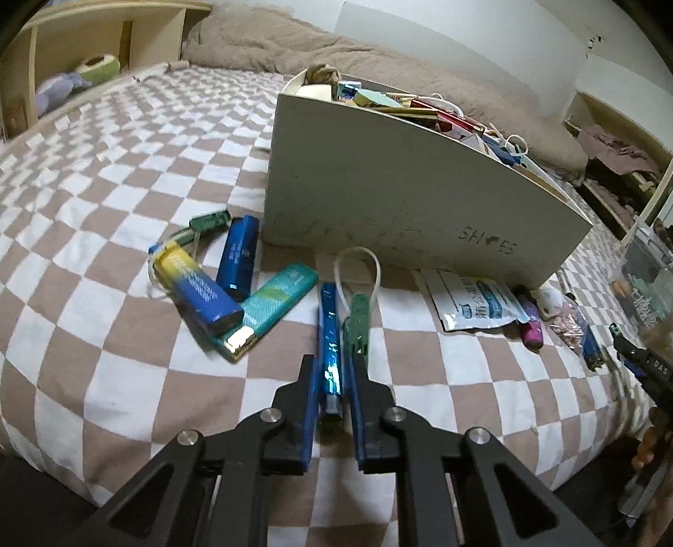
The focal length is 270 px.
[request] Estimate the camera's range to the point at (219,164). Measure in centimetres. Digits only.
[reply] 26
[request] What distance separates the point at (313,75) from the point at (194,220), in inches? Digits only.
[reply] 9
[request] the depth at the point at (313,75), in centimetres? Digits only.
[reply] 26
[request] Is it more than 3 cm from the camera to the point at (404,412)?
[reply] Yes
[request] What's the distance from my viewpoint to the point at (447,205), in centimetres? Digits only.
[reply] 18
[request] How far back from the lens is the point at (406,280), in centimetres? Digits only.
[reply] 20
